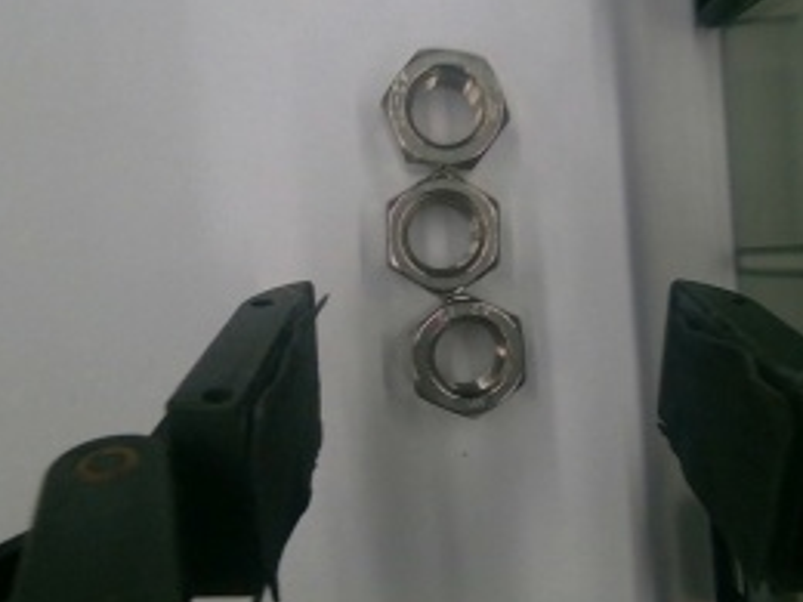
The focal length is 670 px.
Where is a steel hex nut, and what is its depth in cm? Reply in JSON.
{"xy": [440, 192], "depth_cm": 12.4}
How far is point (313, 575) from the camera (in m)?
0.137
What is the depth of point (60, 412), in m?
0.133
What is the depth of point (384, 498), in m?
0.137
